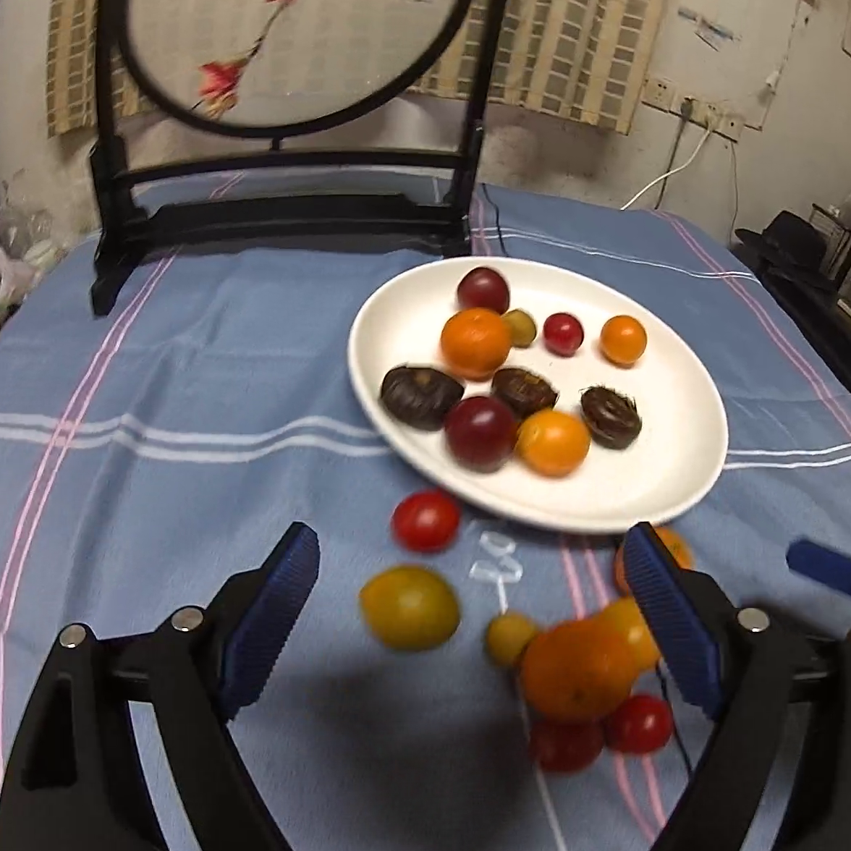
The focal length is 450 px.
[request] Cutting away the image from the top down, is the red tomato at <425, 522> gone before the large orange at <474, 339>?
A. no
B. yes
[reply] A
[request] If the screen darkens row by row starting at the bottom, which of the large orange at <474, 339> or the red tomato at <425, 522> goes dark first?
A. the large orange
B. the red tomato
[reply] B
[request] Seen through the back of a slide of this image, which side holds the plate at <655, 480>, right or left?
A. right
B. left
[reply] B
